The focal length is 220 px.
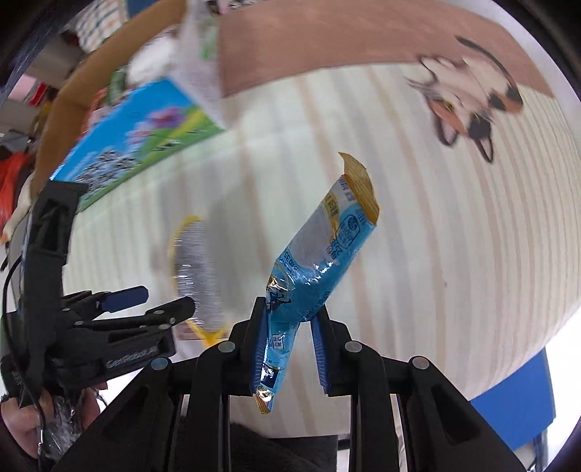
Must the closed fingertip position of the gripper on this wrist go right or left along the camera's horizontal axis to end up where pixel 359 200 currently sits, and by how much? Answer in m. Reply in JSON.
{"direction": "right", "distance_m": 0.028}

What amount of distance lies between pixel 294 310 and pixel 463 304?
220mm

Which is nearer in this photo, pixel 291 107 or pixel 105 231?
pixel 291 107

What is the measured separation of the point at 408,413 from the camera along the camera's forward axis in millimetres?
49

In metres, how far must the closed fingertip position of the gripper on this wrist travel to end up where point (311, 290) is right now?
0.037

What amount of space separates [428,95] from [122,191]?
1.422 ft

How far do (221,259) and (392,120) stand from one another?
9.57 inches

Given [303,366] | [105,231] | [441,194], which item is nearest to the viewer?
[441,194]

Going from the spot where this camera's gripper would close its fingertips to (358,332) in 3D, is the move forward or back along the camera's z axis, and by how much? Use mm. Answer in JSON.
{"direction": "forward", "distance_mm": 84}

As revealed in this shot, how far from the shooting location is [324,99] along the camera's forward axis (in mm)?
210

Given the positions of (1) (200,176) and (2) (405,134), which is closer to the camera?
(2) (405,134)

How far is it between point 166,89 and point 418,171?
0.248m

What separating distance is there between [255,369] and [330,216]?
69 mm

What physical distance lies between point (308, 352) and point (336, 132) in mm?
236

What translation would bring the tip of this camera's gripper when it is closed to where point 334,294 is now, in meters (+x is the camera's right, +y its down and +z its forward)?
(0.044, 0.012, 0.087)

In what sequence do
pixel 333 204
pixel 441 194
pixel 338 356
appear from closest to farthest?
pixel 338 356
pixel 333 204
pixel 441 194

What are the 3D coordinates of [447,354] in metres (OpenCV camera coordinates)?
(0.192, 0.131, 0.196)

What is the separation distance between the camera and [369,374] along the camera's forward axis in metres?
0.059

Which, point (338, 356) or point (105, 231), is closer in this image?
point (338, 356)

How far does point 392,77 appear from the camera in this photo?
19.5 cm

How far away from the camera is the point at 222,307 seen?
23.6cm

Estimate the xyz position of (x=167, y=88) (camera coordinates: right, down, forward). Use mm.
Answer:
(-95, -124, 125)

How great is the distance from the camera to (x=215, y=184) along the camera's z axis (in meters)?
0.232

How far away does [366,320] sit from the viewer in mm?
212

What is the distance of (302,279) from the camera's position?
9.9 centimetres

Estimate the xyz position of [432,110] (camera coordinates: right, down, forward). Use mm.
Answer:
(172, -162, 190)

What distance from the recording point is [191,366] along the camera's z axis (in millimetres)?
67
